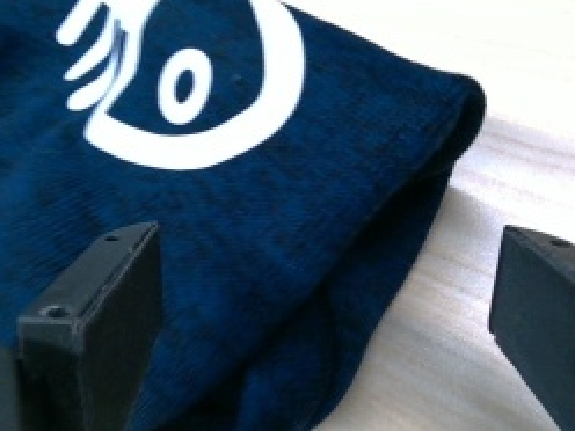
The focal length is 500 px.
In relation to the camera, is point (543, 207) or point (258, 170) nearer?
point (258, 170)

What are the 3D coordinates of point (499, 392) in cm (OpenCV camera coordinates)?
(5.3, 4.4, 12.6)

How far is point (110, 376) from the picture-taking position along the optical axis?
7.1cm

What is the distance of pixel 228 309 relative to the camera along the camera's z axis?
0.371ft

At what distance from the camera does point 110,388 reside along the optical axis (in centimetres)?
7.1

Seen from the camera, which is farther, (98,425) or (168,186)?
(168,186)

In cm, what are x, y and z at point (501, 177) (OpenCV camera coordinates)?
(6.3, -1.1, 14.9)

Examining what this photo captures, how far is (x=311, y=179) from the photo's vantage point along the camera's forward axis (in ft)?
0.36

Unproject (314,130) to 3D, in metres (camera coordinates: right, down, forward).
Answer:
(0.006, -0.019, 0.115)

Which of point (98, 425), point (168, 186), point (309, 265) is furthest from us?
point (168, 186)

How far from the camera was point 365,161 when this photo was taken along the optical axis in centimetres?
10.9

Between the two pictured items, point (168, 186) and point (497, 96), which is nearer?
point (168, 186)

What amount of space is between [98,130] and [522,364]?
12.7cm

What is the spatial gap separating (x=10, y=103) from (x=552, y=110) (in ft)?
0.61

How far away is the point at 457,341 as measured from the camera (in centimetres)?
13.4

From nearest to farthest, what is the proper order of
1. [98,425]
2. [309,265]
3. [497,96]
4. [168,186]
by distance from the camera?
[98,425]
[309,265]
[168,186]
[497,96]

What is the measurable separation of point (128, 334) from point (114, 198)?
0.07m

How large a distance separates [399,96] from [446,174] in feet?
0.14

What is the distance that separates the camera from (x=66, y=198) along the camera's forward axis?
0.443 feet

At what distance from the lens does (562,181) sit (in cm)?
14.3

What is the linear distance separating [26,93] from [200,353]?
0.13m

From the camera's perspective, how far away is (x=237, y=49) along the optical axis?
0.421 feet
